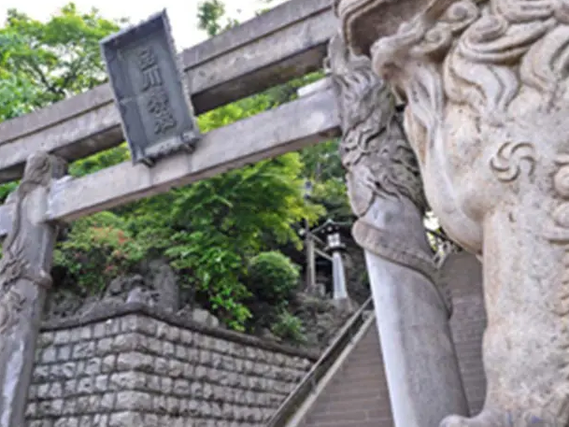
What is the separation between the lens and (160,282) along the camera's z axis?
10.4 m

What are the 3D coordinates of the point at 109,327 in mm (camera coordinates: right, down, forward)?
(-2341, 1527, 7247)

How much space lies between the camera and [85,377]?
23.4ft

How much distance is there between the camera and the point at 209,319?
9979 millimetres

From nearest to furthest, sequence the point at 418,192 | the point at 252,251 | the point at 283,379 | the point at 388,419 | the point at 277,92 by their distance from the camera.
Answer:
the point at 418,192
the point at 388,419
the point at 283,379
the point at 252,251
the point at 277,92

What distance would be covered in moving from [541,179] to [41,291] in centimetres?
445

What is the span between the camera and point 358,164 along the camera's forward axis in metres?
3.17

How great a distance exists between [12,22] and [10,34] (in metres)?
7.94

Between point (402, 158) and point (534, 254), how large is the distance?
1750 mm

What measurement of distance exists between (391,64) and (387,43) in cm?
8

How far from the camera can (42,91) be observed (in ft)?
46.5

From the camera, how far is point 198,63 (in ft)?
15.1

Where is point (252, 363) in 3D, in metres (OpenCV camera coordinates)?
(-0.51, 2.42, 8.74)

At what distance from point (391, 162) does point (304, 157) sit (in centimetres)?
1526

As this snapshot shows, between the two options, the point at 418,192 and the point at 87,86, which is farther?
the point at 87,86

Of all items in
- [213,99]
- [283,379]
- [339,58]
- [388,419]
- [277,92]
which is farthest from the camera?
[277,92]

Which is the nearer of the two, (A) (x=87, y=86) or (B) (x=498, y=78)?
(B) (x=498, y=78)

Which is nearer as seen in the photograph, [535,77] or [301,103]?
[535,77]

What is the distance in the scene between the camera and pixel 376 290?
8.90 feet

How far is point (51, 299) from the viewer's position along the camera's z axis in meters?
10.7

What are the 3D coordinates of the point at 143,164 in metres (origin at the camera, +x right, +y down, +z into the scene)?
(-1.17, -0.40, 4.54)

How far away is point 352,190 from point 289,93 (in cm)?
1393

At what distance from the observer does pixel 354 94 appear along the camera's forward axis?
3.37 meters
